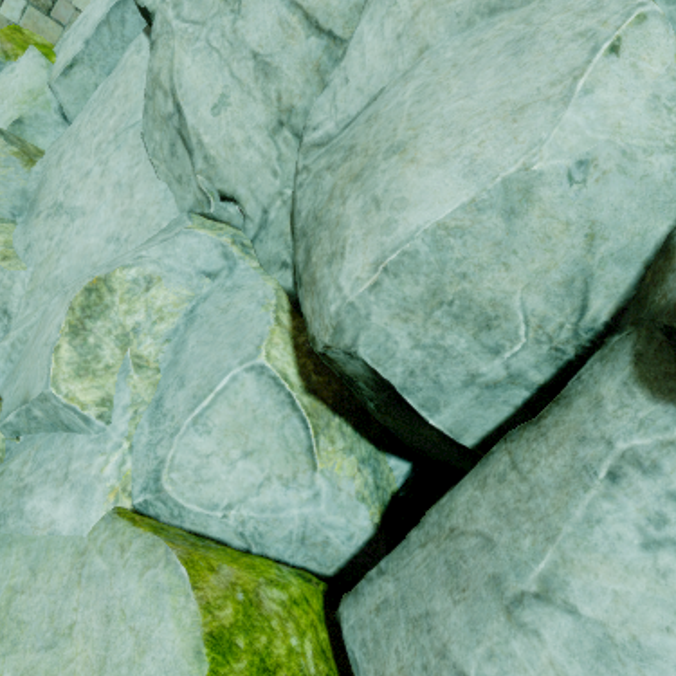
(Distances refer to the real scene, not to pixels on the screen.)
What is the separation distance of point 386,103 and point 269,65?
4.70ft

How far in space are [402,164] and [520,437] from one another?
1.18m

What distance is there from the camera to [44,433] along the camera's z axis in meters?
3.68

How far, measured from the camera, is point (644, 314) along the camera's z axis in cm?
209

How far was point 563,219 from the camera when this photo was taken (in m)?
2.10

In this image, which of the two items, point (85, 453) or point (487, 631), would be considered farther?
point (85, 453)

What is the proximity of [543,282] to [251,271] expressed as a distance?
2.23 metres

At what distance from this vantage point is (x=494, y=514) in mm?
2184

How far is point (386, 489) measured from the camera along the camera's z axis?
357 centimetres

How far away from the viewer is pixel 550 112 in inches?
80.9

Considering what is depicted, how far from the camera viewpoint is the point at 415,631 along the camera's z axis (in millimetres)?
2291

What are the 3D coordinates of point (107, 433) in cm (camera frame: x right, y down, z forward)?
(-142, 58, 341)

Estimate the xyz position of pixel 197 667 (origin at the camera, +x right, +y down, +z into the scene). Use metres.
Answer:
(-0.64, 1.46, 2.55)

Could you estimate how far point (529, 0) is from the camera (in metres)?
2.56

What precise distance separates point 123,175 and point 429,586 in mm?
4300

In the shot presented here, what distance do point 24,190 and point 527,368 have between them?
586 cm

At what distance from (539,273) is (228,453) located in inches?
77.8

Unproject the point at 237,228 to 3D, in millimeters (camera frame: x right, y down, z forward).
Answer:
(-795, -849, 4362)

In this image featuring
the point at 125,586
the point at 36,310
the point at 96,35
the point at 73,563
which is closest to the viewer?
the point at 125,586

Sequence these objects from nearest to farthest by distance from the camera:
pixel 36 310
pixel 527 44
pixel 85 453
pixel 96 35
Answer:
1. pixel 527 44
2. pixel 85 453
3. pixel 36 310
4. pixel 96 35

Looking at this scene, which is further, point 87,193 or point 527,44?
point 87,193

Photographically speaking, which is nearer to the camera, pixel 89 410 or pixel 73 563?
pixel 73 563

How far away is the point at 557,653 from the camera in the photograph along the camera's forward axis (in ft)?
5.92
